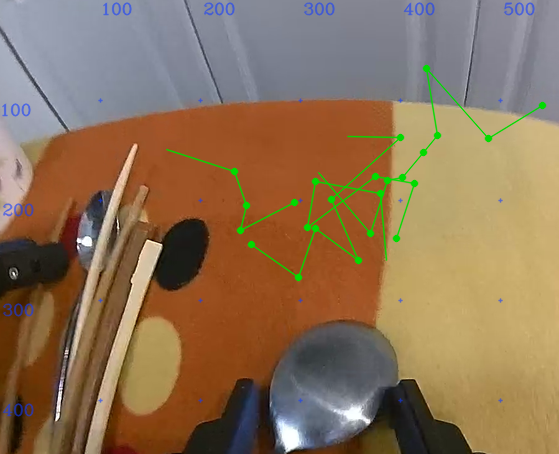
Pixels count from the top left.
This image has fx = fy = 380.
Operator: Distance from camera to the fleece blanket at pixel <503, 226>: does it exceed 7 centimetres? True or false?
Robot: True
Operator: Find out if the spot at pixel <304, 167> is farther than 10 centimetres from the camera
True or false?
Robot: True
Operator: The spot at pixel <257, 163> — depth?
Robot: Around 19.3 centimetres.
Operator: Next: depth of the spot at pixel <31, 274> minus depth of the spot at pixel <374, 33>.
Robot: Just about -37.4 centimetres.
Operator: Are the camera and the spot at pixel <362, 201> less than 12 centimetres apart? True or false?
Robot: False
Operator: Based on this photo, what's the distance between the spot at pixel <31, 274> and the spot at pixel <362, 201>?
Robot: About 15.7 centimetres, straight-line.
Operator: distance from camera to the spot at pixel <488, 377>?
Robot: It's about 11.0 centimetres away.
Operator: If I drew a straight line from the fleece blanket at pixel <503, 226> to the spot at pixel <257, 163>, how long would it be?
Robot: Approximately 12.0 centimetres.
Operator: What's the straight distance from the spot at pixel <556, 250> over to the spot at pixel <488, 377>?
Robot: About 6.5 centimetres, straight-line.
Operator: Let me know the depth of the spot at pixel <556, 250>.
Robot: I'd estimate 13.0 centimetres.
